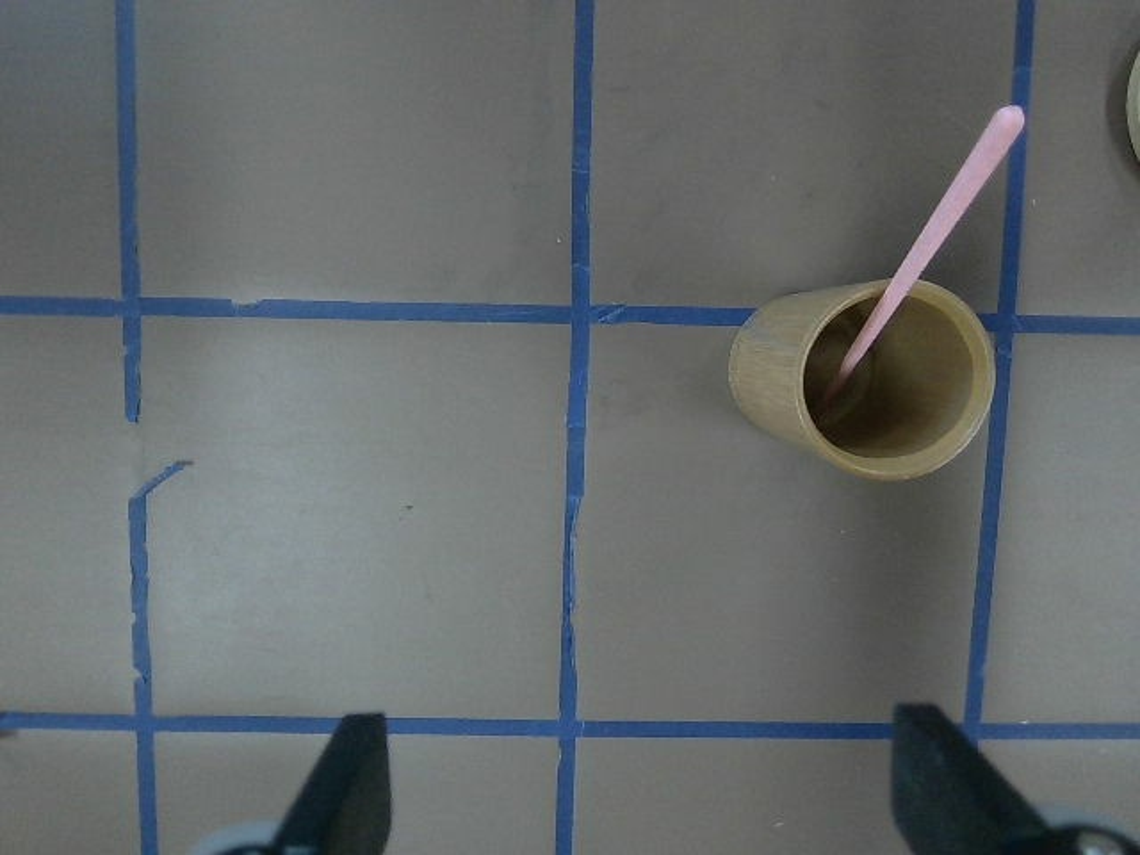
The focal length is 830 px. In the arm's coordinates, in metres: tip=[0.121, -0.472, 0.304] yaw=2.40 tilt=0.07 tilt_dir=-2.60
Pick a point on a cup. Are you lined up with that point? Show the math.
Cup: at (912, 405)
Where the gripper would land: (586, 504)
Gap right in the image ≈ 0.154 m
Gap up in the image ≈ 0.054 m
Image right, in the arm's axes = (cos(yaw), sin(yaw)) = (cos(2.40), sin(2.40)) = (-0.737, 0.675)
Image up, in the arm's axes = (-sin(yaw), cos(yaw)) = (-0.675, -0.737)
Move = gap right × image right + gap up × image up = 0.154 × (-0.737, 0.675) + 0.054 × (-0.675, -0.737) = (-0.150, 0.064) m
Goal = tip + move = (0.121, -0.472) + (-0.150, 0.064) = (-0.029, -0.408) m
Length of the move = √((-0.150)² + 0.064²) = 0.163 m
Lined up (within 0.02 m)? 0.163 ≥ 0.02, so no
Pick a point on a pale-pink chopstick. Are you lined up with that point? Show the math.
Pale-pink chopstick: at (1007, 123)
Where the gripper would land: (586, 504)
Gap right in the image ≈ 0.119 m
Gap up in the image ≈ 0.141 m
Image right, in the arm's axes = (cos(yaw), sin(yaw)) = (cos(2.40), sin(2.40)) = (-0.737, 0.675)
Image up, in the arm's axes = (-sin(yaw), cos(yaw)) = (-0.675, -0.737)
Move = gap right × image right + gap up × image up = 0.119 × (-0.737, 0.675) + 0.141 × (-0.675, -0.737) = (-0.183, -0.024) m
Goal = tip + move = (0.121, -0.472) + (-0.183, -0.024) = (-0.062, -0.496) m
Length of the move = √((-0.183)² + (-0.024)²) = 0.185 m
Lined up (within 0.02 m)? 0.185 ≥ 0.02, so no
